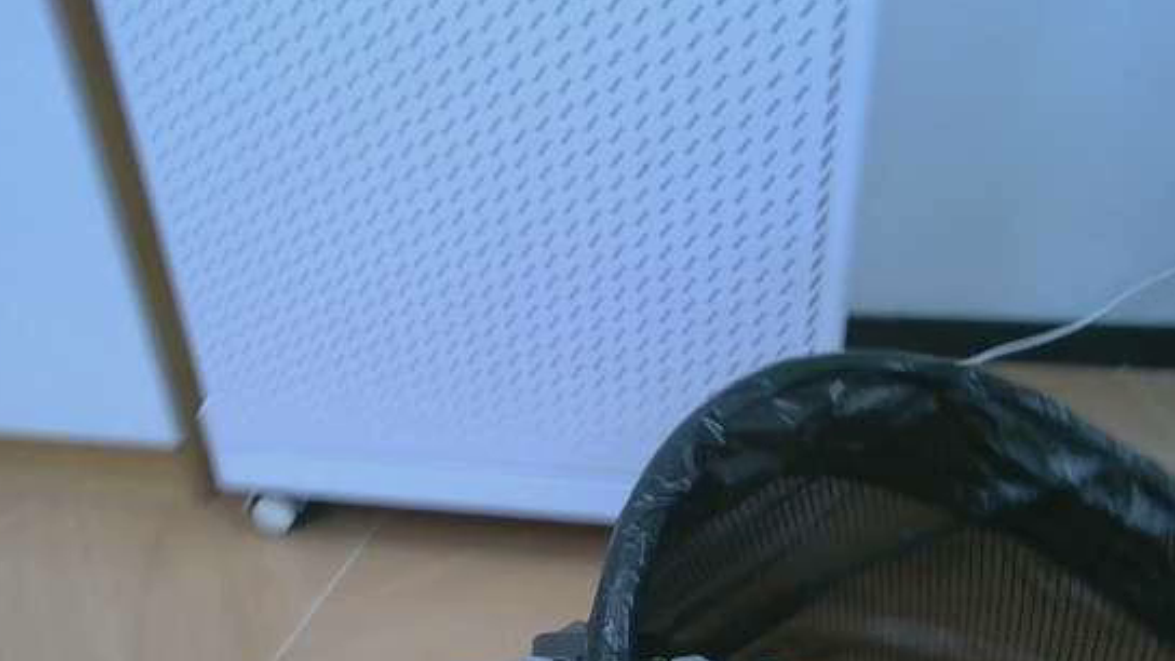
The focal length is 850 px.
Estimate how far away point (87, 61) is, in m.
0.681
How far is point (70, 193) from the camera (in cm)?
72.8
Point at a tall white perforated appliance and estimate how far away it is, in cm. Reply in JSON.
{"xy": [510, 182], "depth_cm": 60.5}
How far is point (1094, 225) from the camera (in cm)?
100.3
